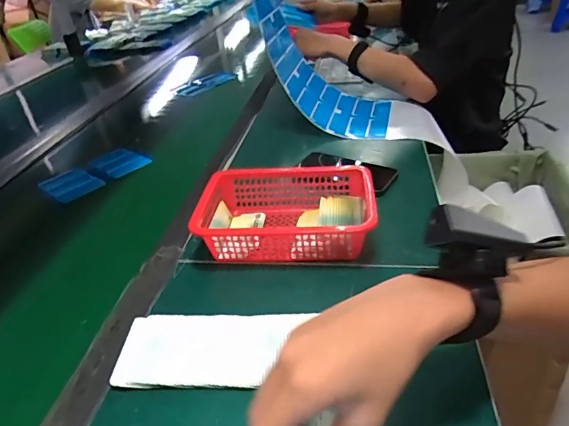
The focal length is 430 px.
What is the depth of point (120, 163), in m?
0.840
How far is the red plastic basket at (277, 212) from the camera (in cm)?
55.8
